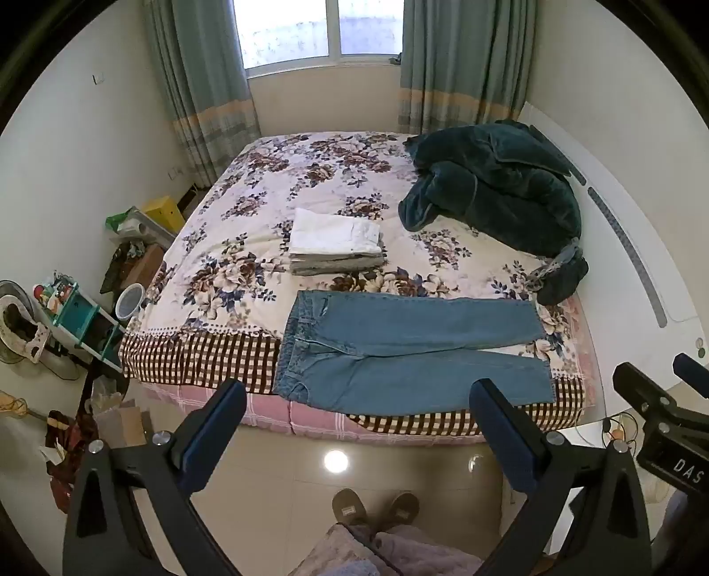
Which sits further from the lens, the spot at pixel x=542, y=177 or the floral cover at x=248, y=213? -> The floral cover at x=248, y=213
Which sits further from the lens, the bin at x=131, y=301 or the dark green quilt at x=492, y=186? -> The bin
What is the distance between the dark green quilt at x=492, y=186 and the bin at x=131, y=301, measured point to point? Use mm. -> About 2005 millimetres
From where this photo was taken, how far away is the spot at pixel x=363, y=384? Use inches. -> About 27.6 inches
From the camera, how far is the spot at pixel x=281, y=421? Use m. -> About 0.689 metres
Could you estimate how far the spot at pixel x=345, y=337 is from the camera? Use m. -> About 0.785 metres
